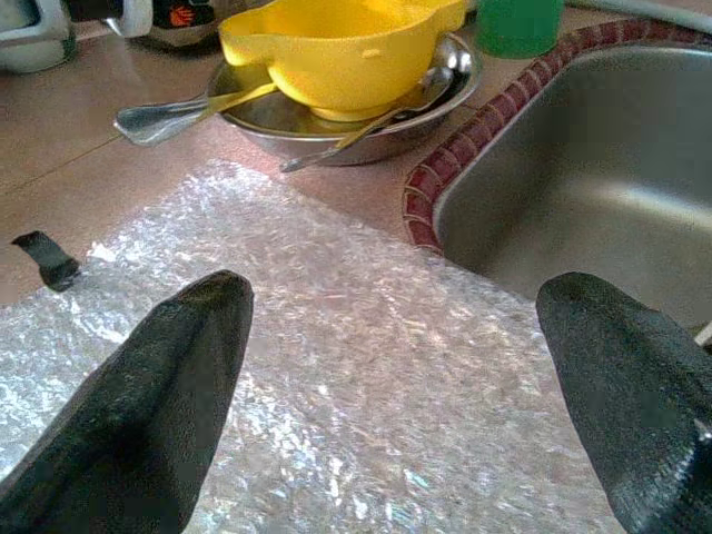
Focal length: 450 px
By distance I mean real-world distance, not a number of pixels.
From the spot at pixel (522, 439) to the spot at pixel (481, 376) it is 0.022 meters.
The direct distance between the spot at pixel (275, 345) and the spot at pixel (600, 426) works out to 0.108 meters.
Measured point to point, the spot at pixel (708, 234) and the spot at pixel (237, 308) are 0.455 meters apart.
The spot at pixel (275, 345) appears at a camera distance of 0.158 meters.
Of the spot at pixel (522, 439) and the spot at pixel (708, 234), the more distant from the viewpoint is the spot at pixel (708, 234).
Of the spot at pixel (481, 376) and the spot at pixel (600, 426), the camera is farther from the spot at pixel (481, 376).
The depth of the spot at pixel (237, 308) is 0.092 meters.
